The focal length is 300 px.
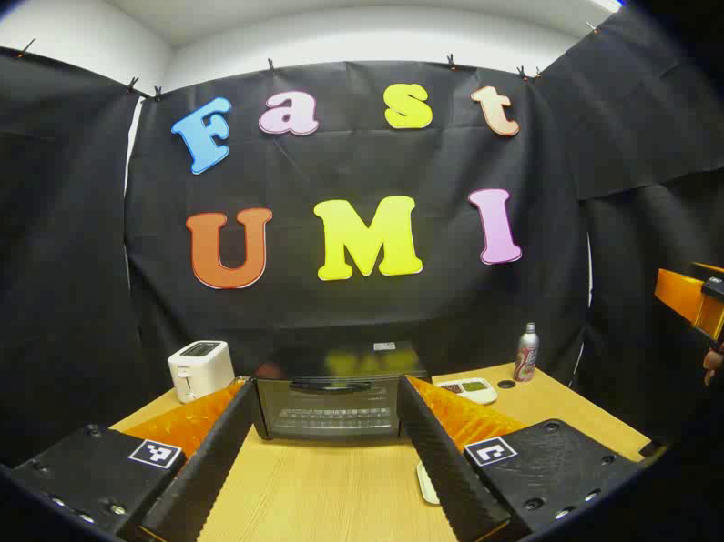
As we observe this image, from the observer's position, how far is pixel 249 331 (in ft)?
2.785

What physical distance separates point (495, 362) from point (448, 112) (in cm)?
106.8

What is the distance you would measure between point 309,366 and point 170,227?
0.737 m

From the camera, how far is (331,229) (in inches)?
35.23

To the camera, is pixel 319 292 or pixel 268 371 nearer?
pixel 268 371

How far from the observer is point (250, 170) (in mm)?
881

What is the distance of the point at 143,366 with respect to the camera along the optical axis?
0.772 m

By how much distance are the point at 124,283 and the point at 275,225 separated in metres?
0.597

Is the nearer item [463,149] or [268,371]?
[268,371]

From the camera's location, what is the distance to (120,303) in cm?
73.3

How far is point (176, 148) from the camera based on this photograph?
84.8 cm

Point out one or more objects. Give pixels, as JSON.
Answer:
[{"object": "wooden table", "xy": [313, 499]}]

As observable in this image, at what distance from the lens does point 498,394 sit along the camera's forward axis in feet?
2.005

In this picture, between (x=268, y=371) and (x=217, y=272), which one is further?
(x=217, y=272)

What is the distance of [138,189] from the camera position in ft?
2.618

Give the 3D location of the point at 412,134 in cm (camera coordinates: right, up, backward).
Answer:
(19.5, 55.8, -93.9)

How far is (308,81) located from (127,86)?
81.9 cm

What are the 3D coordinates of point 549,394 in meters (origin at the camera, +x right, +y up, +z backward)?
(0.475, -0.346, -0.549)
